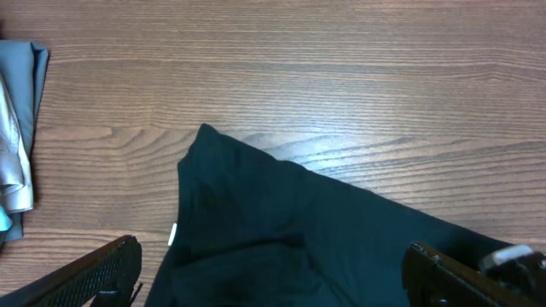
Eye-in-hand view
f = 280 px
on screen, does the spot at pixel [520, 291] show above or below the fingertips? Below.
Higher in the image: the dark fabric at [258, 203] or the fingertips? The dark fabric at [258, 203].
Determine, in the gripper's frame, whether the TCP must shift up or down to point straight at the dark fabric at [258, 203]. Down.
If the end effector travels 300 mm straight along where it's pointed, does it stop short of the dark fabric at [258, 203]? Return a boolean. False
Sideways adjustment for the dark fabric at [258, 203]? 17 mm left.
